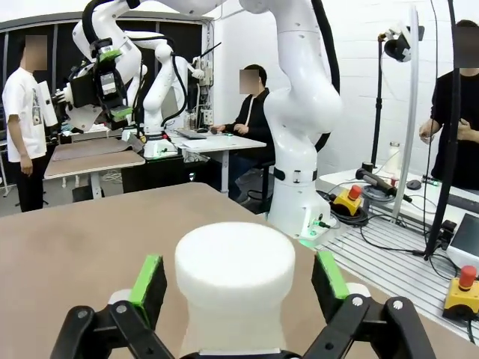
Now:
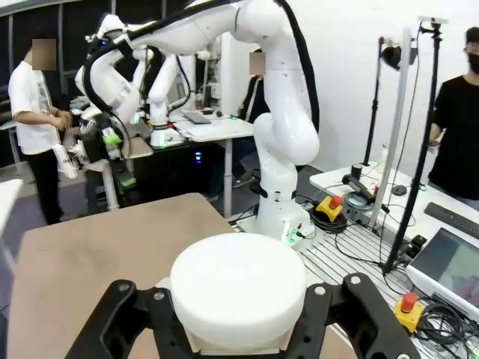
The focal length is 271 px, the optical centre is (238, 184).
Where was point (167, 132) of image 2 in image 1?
[161, 142]
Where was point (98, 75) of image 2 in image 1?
[99, 23]
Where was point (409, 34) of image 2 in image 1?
[415, 10]
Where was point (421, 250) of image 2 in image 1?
[454, 233]
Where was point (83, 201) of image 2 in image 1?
hidden
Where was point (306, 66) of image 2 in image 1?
[323, 25]
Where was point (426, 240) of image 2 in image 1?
[456, 224]
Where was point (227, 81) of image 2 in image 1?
[220, 104]
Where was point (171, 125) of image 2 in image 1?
[165, 136]
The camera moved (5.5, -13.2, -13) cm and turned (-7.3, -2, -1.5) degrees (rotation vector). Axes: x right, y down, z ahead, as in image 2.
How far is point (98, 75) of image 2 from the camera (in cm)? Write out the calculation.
Same point in image 1: (99, 23)
Lens distortion: too large to triangulate
Depth ≈ 50.9 cm
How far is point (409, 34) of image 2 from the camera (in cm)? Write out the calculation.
Same point in image 1: (415, 10)
Lens distortion: too large to triangulate
Depth ≈ 60.6 cm
